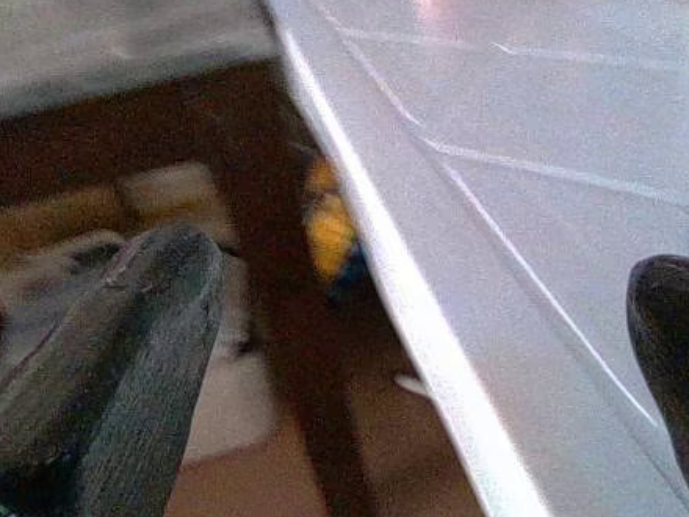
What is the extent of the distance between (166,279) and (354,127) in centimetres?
20.9

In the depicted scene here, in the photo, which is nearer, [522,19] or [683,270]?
[683,270]

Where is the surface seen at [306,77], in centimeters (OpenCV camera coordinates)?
(-2.1, -10.1, 35.0)

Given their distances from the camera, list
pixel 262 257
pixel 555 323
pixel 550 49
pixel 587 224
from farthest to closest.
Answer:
pixel 262 257, pixel 550 49, pixel 587 224, pixel 555 323

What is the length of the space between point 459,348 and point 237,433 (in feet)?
3.000

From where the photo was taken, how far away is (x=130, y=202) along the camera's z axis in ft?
3.340

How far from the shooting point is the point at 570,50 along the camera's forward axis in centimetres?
31.1

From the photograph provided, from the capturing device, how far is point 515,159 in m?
0.239

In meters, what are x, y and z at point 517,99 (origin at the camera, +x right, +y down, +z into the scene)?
(0.078, -0.072, 0.278)

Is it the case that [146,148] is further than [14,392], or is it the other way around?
[146,148]

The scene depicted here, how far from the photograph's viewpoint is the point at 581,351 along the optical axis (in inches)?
6.32

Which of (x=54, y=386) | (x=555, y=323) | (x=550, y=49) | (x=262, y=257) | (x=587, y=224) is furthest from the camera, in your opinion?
(x=262, y=257)

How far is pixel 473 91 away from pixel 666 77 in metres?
0.086

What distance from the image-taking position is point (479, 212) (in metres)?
0.216

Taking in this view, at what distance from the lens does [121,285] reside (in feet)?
0.267

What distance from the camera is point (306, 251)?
558 millimetres

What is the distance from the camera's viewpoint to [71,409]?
63mm

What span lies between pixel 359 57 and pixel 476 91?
0.285 ft

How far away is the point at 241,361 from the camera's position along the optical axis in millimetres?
917

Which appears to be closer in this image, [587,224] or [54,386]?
[54,386]

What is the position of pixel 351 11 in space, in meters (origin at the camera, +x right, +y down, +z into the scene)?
(0.005, -0.166, 0.417)

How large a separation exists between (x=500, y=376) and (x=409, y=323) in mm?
49

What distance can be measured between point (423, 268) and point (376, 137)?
0.093m
